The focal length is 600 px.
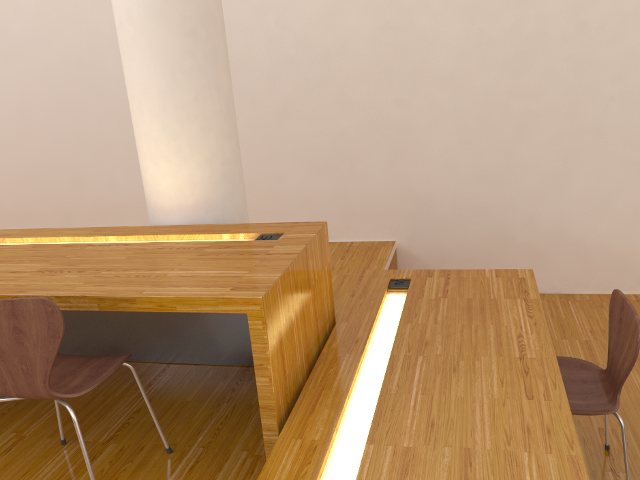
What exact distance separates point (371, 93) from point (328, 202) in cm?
78

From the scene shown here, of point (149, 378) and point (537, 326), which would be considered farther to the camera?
point (149, 378)

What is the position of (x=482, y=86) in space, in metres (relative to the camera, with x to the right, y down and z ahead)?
(0.98, -0.93, 3.68)

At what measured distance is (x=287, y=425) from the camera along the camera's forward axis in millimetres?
1664

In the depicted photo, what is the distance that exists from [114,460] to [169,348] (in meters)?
0.67

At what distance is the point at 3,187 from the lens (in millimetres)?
4711

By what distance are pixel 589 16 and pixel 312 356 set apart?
266 cm

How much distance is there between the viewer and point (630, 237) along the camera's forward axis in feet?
12.2

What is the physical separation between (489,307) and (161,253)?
48.5 inches

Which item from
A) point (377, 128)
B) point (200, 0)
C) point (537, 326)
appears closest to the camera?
point (537, 326)

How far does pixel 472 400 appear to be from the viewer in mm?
1704

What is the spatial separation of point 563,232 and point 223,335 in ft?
7.81

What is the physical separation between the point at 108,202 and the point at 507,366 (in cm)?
350

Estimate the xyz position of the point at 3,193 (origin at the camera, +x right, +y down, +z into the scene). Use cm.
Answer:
(-248, -37, 473)

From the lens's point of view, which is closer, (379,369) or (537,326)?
(379,369)

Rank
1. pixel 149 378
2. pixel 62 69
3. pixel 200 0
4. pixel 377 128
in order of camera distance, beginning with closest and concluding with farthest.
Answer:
pixel 200 0, pixel 149 378, pixel 377 128, pixel 62 69

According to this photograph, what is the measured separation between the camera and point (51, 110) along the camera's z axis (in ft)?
14.5

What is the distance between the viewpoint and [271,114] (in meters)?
4.04

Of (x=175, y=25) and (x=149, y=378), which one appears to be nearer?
(x=175, y=25)

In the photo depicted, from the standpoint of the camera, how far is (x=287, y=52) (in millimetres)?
3894

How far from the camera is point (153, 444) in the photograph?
79.7 inches

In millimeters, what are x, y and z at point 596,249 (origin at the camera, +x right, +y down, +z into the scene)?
(1727, 62, 3797)

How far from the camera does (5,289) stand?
5.97 ft
